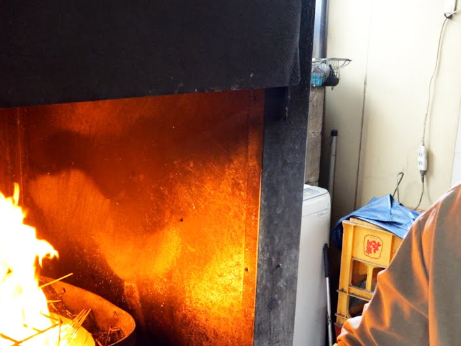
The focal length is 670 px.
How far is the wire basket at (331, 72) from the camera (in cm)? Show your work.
Edges: (312, 62), (351, 62)
True size: about 26.9 cm
Size in the image = 351 - 312 = 39 px
Distance from the camera = focal length * true size / size in the image = 670 * 26.9 / 39 = 462.1 cm
